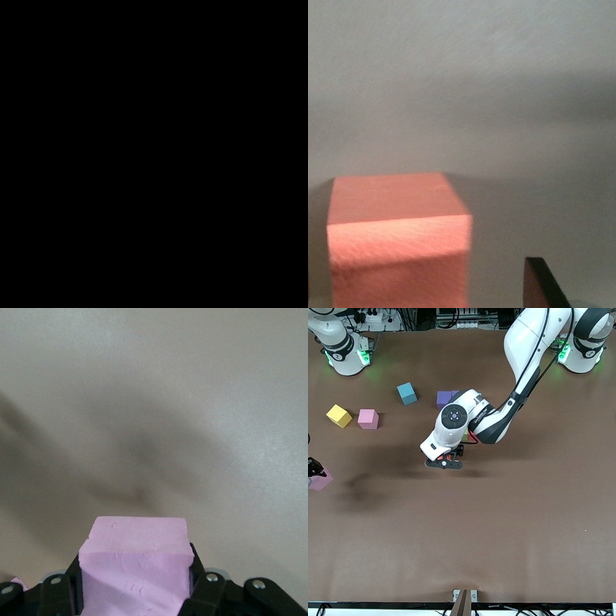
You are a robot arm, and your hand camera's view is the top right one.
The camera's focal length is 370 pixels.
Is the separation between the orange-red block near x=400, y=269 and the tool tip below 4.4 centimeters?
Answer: yes
